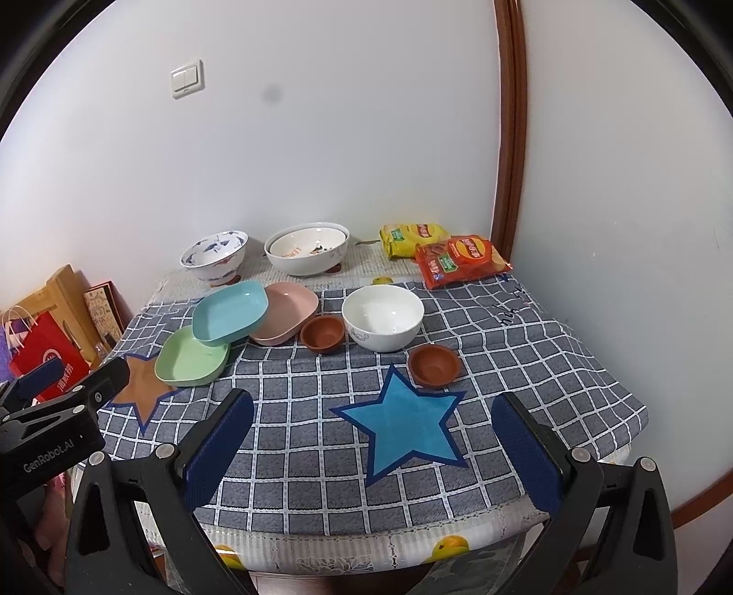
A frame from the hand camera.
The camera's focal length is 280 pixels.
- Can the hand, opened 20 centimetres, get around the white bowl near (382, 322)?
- yes
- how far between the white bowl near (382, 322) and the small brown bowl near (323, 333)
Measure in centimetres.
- Close to 9.9 centimetres.
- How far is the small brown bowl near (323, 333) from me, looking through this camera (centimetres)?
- Depth: 45.5 centimetres.
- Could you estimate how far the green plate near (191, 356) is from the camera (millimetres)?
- The camera is 424 millimetres from the green plate near (191, 356).
